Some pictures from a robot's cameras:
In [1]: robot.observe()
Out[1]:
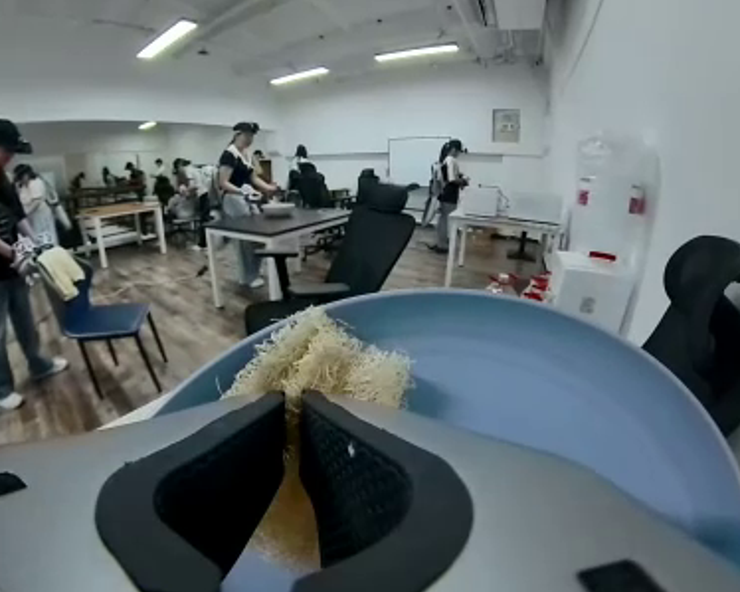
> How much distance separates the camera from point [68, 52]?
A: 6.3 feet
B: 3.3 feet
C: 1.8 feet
A
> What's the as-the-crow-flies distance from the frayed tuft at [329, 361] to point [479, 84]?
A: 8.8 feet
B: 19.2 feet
B
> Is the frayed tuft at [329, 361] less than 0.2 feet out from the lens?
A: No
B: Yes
A
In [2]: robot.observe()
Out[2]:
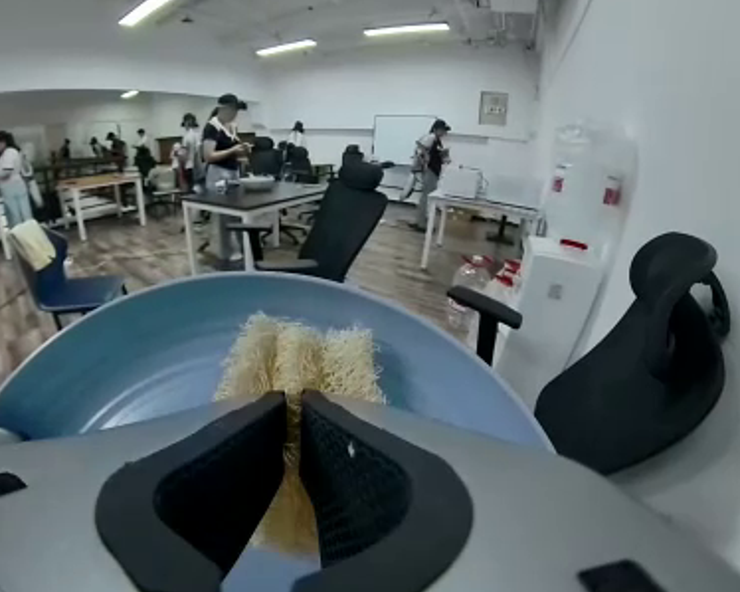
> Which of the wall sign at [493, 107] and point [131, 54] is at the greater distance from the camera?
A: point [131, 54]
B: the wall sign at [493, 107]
B
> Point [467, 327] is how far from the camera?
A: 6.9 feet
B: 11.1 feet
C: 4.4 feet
A
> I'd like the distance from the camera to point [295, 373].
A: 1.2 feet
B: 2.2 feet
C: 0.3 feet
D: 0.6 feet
C
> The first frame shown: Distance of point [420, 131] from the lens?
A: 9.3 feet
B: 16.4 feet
B
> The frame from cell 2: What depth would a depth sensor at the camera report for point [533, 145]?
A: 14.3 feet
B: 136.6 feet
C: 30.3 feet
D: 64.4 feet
A
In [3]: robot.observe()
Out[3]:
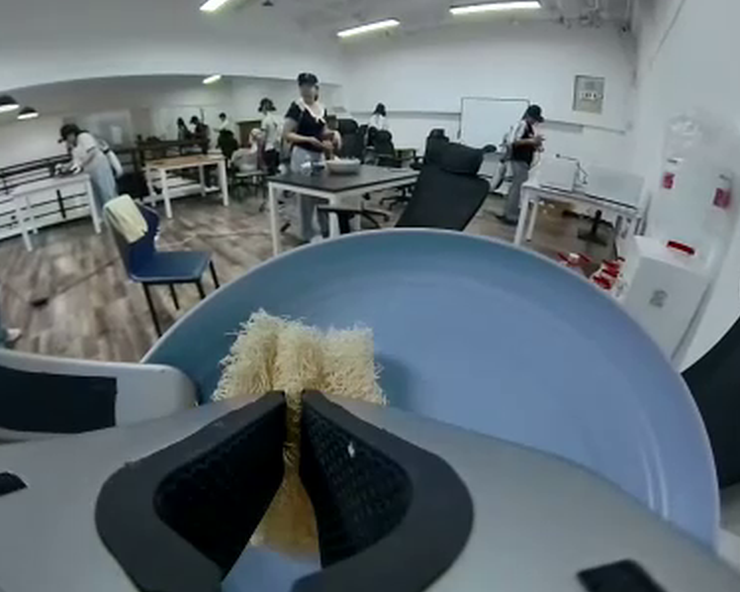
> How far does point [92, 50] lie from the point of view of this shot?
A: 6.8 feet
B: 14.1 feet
A
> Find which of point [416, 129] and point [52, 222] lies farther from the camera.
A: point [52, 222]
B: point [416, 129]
B
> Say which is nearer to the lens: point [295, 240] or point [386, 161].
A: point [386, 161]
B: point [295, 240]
B
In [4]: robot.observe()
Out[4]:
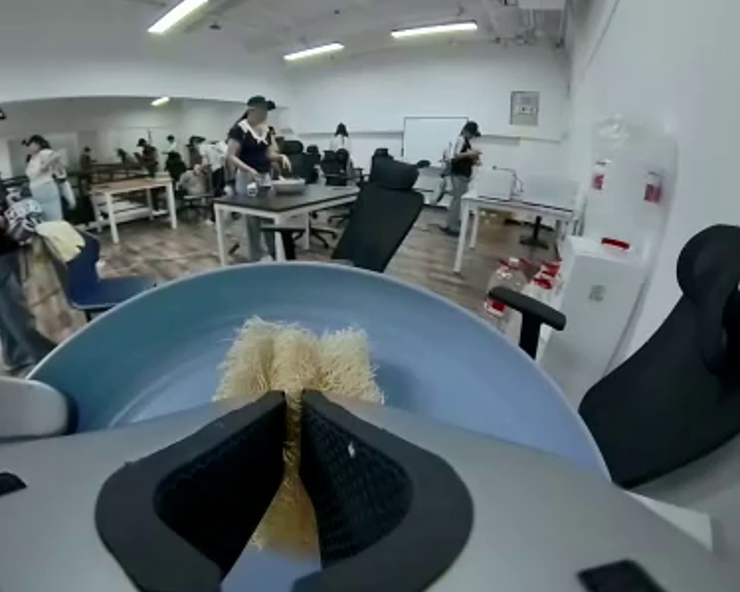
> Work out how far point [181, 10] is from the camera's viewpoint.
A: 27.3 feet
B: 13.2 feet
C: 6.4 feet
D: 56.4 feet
C
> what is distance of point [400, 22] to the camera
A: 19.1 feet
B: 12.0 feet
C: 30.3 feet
B
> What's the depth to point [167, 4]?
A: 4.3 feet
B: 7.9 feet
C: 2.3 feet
B
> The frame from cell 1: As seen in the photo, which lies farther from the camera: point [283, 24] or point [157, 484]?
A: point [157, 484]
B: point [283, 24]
B
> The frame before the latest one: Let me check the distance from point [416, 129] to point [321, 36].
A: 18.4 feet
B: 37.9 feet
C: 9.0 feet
C
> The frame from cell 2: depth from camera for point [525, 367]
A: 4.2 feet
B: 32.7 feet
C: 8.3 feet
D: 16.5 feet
A
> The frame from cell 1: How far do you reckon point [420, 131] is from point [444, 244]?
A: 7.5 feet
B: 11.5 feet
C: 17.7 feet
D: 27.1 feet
A
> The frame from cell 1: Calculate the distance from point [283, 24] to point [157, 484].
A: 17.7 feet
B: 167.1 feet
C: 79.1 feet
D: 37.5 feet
A
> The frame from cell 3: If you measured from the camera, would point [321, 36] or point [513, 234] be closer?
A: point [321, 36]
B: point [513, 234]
B
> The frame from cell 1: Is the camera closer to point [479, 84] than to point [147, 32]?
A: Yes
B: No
B
